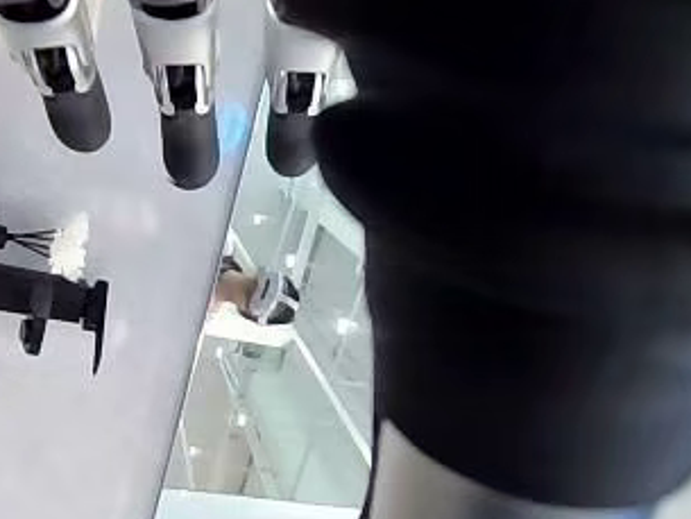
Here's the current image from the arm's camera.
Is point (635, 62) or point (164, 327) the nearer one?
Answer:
point (635, 62)
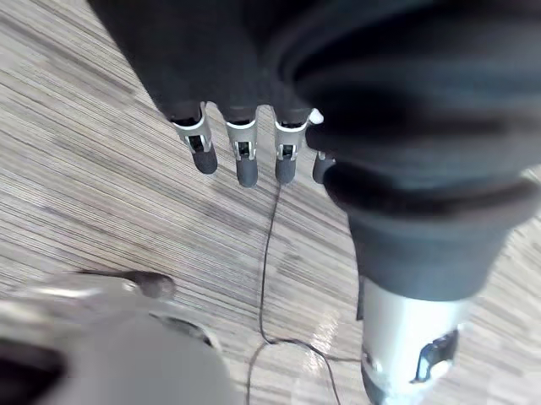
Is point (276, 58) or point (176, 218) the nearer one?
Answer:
point (276, 58)
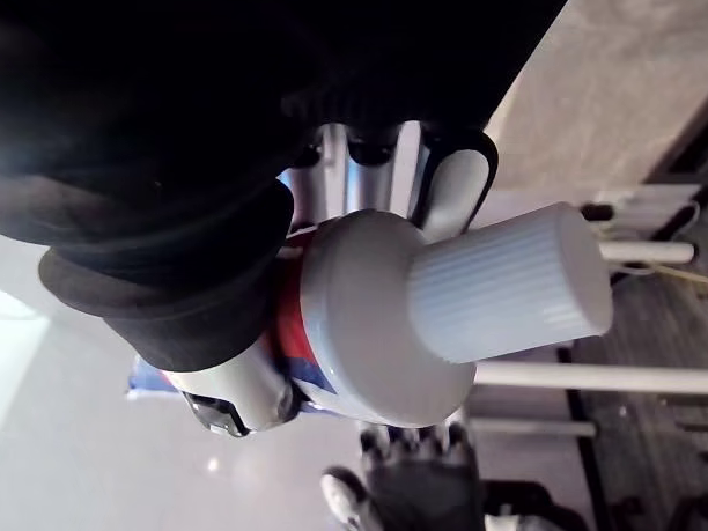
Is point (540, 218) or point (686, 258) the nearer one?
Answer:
point (540, 218)
